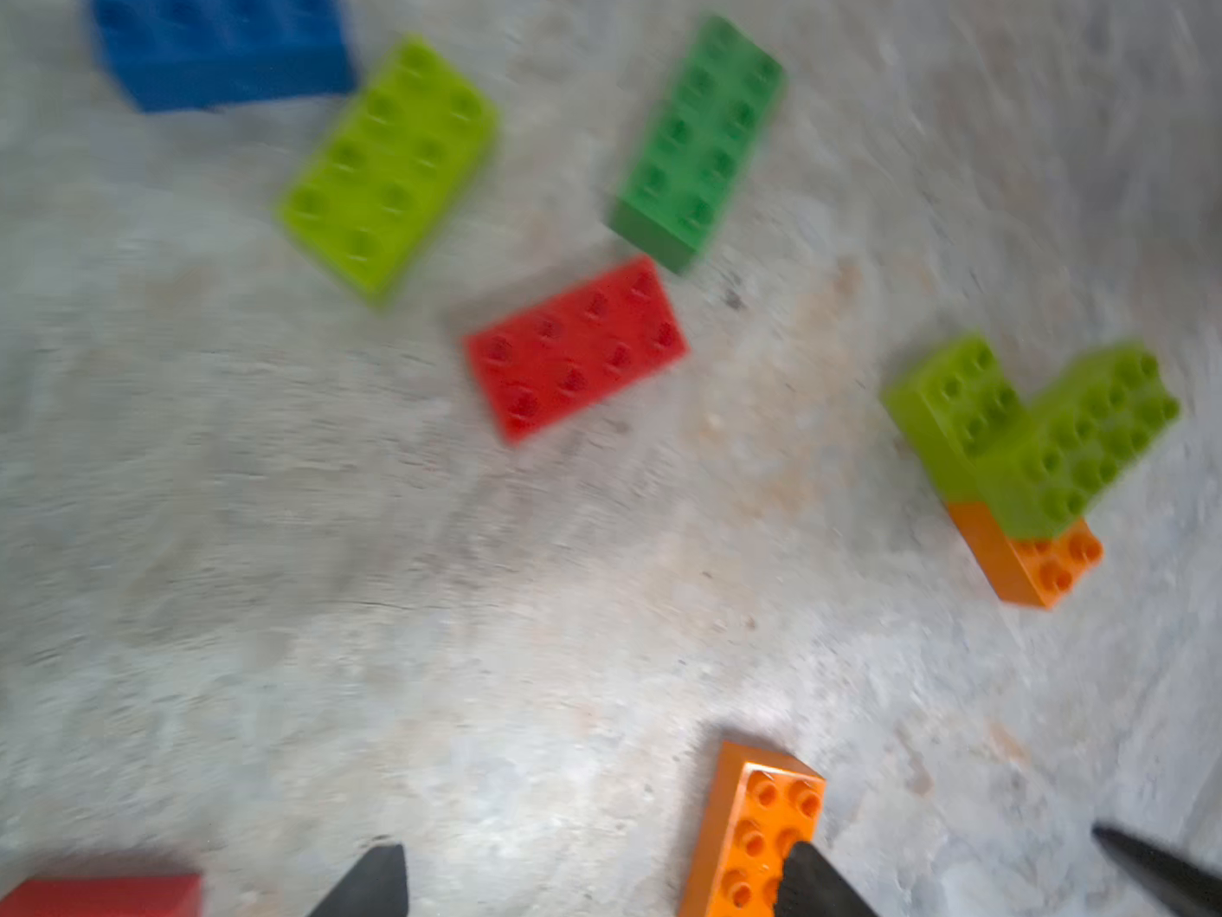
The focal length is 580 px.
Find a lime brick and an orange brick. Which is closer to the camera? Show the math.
Lime brick: at (376, 189), depth ≈ 15.8 cm
Orange brick: at (768, 791), depth ≈ 19.5 cm
Compare the depths: 15.8 < 19.5
Closer to the camera: lime brick
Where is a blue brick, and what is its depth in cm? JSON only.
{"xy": [197, 48], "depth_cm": 15.1}
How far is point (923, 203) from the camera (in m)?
0.21
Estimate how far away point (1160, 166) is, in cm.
23.5
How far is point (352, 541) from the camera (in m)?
0.18
